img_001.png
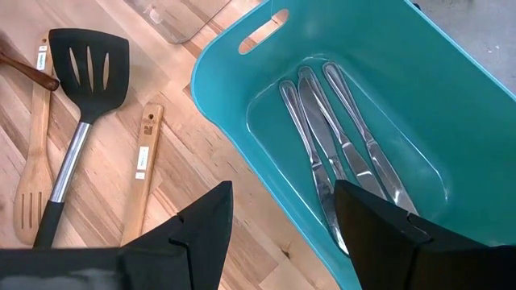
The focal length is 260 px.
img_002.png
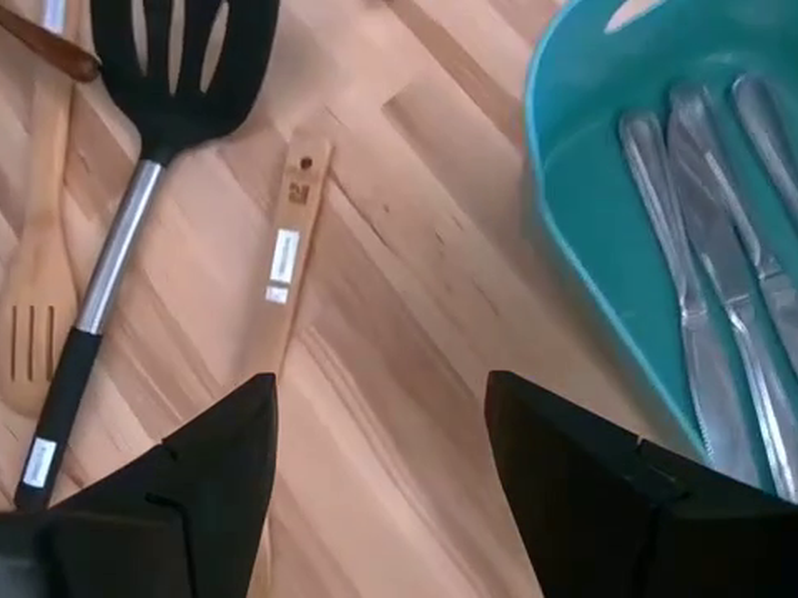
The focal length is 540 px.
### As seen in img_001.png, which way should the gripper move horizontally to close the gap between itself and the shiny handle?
left

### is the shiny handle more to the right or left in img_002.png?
right

